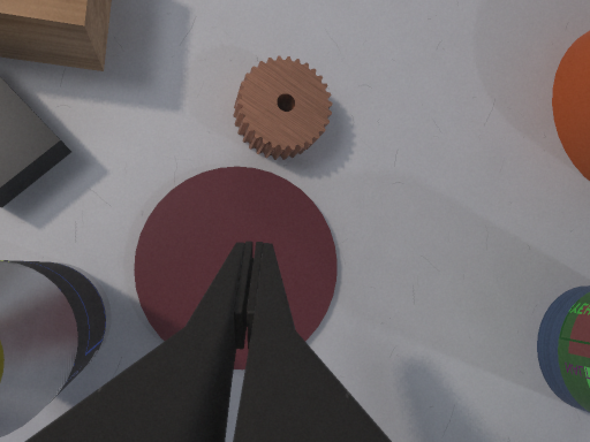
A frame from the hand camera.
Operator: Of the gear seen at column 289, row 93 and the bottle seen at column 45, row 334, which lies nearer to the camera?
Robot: The bottle.
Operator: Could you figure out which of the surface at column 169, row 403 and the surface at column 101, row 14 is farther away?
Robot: Probably the surface at column 101, row 14.
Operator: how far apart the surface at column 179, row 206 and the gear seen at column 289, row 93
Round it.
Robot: Approximately 3 inches.
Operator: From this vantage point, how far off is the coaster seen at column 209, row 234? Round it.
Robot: Approximately 9 inches.
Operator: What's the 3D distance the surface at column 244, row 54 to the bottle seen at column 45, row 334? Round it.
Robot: Looks like 6 inches.
